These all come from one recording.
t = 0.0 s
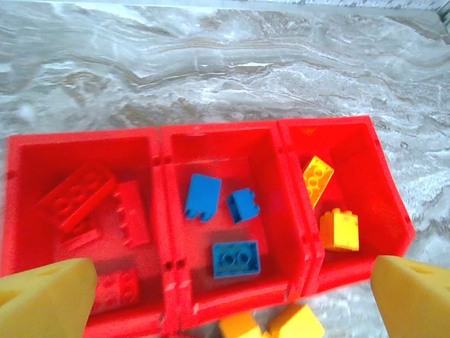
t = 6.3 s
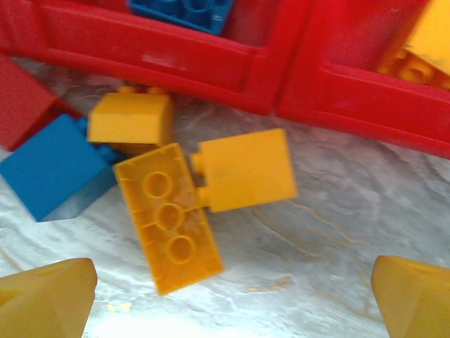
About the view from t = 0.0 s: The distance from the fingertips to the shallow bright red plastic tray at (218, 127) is 19 centimetres.
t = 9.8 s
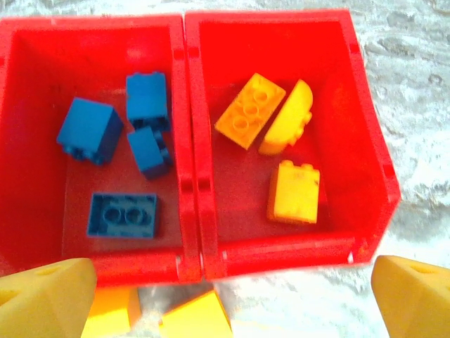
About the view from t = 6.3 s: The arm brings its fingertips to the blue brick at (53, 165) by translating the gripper 8 centimetres left, 2 centimetres up and 4 centimetres forward.
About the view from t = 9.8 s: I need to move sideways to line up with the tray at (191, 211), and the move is 2 centimetres left.
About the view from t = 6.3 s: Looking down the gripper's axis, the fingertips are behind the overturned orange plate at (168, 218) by 4 centimetres.
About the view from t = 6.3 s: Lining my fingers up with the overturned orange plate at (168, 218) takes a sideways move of 3 centimetres left.
